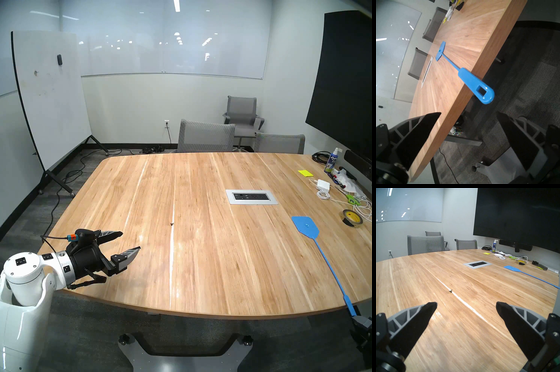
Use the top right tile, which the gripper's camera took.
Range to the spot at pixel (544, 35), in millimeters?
687 mm from the camera.
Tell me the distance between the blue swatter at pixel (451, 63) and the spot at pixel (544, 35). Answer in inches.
roughly 39.2 in
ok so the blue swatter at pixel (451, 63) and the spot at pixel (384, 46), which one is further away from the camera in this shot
The spot at pixel (384, 46).
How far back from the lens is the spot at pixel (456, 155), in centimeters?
About 133.6 cm from the camera.
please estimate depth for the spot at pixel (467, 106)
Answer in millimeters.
Estimated at 1379 mm.
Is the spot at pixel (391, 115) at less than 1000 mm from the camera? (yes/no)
No.
